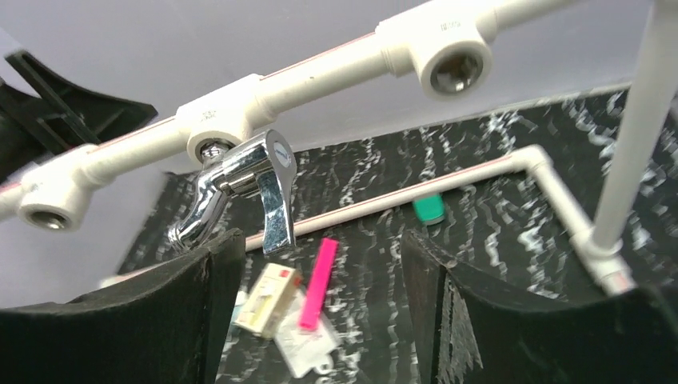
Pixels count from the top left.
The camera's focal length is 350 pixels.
Looking through the camera, the faucet is about 17.5 centimeters away.
Measured left/right from the fingertips, the faucet sits 3.8 centimeters left.
